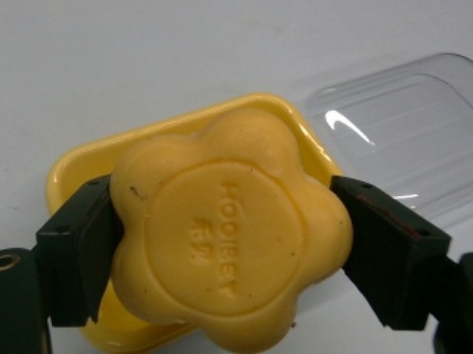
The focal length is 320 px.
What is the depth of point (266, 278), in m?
0.070
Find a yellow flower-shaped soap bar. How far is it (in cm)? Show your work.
Location: (238, 230)
Opposite edges: (151, 139), (287, 331)
Apparent size = √((287 - 151)² + (331 - 139)²) = 235 px
True size ≈ 5.3 cm
Distance = focal length · true size / apparent size = 320 · 5.3 / 235 = 7.2 cm
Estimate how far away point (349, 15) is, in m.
0.262
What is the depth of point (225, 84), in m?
0.220
